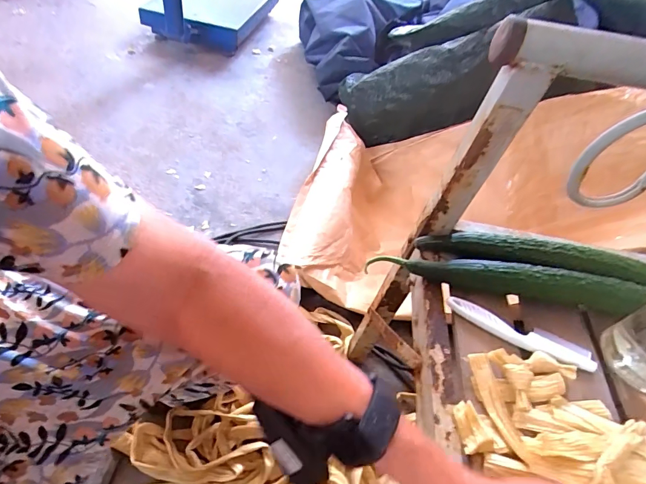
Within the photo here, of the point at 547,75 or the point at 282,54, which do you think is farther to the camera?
the point at 282,54

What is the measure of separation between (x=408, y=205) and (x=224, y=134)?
1.691 ft

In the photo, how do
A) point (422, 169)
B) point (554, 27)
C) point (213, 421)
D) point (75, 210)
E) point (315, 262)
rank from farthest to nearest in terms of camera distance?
1. point (422, 169)
2. point (315, 262)
3. point (213, 421)
4. point (554, 27)
5. point (75, 210)

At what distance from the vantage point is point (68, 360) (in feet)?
0.899

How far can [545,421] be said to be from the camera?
1.163 feet

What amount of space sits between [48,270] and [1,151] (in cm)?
6.3

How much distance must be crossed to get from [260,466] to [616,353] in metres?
0.459

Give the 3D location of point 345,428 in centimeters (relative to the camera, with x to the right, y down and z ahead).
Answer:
(1.2, 11.1, 24.2)

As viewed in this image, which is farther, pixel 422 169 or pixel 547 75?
pixel 422 169

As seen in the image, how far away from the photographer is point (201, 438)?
59.3 centimetres

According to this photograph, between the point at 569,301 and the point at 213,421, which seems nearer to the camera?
the point at 569,301

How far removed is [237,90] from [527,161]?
78.1 centimetres

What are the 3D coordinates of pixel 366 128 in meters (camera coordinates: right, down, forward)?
(0.107, -0.297, 1.076)

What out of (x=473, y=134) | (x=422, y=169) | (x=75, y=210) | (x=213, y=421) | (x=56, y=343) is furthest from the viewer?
(x=422, y=169)

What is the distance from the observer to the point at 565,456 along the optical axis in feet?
1.060

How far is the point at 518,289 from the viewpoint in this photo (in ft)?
1.397

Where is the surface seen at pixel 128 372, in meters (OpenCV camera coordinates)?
(-0.144, 0.096, 0.281)

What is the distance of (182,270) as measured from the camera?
0.230m

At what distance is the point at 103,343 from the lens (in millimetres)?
275

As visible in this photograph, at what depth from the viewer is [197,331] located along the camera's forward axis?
23.6 centimetres

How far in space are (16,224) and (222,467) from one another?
0.521 metres

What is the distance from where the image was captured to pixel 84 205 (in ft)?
0.581

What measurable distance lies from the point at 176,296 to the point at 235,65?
117.1 cm
